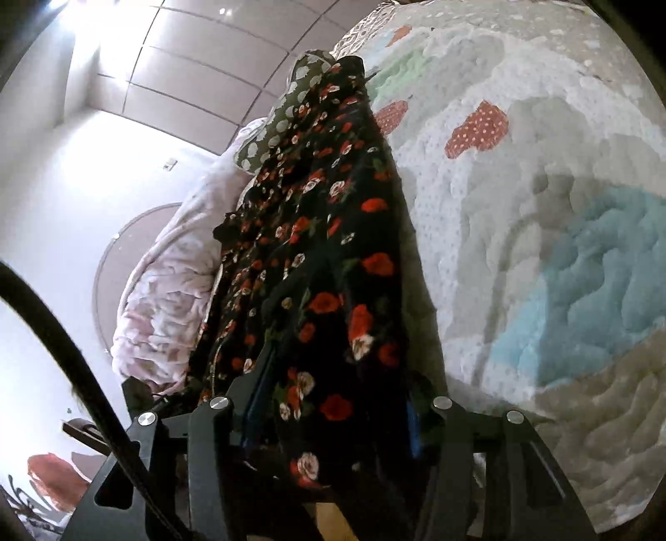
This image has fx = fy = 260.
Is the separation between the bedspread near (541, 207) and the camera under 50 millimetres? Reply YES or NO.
NO
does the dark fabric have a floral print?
yes, it does
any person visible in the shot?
no, nobody visible
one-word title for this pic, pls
Bedding
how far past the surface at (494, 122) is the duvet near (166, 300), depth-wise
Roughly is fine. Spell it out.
six hundred millimetres
